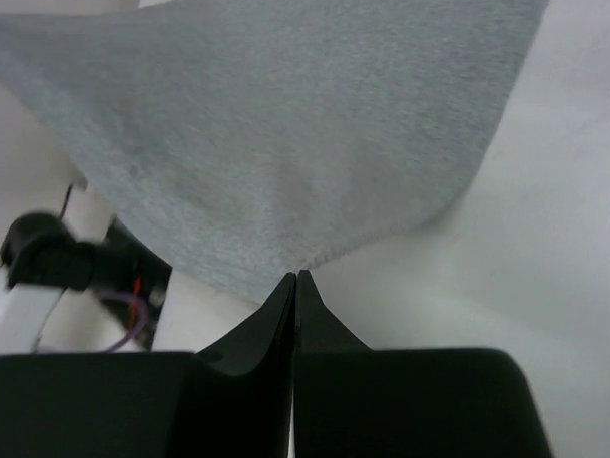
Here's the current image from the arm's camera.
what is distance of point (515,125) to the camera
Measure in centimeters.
I'd say 24.4 cm.
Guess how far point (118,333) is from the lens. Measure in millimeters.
533 mm or so.
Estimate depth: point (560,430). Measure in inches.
The camera is 8.2 in from point (560,430).
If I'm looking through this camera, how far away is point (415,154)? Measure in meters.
Roughly 0.279 m.
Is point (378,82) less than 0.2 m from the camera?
No.
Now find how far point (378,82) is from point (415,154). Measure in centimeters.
7.0 cm
